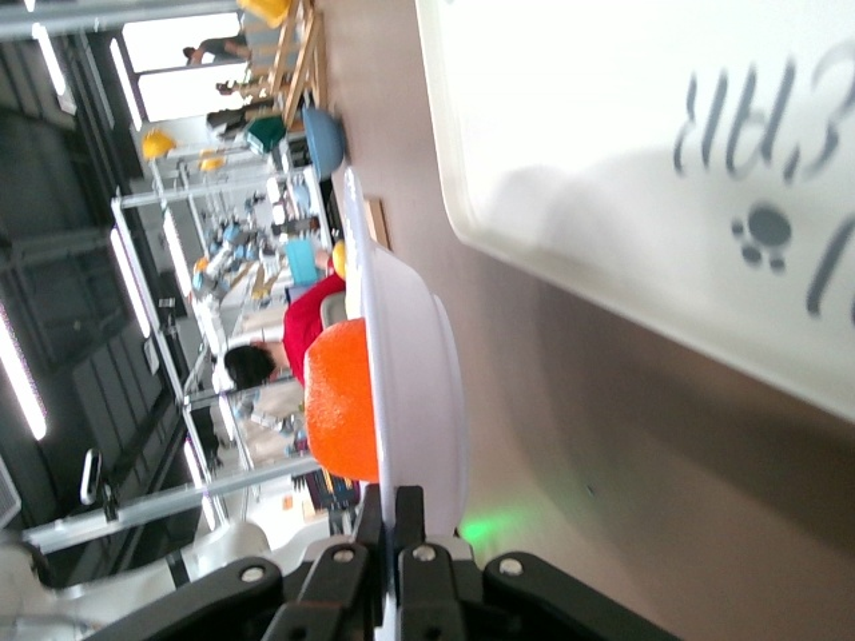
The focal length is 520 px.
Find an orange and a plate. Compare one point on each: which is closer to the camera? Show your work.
Orange: at (339, 401), depth ≈ 20.5 cm
Plate: at (428, 386), depth ≈ 16.7 cm
Compare the depths: 16.7 < 20.5
Closer to the camera: plate
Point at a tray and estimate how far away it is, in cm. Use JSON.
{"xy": [641, 162], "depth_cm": 19.3}
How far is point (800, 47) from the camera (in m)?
0.128
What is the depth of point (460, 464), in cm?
17.3
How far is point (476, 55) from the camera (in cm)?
30.7
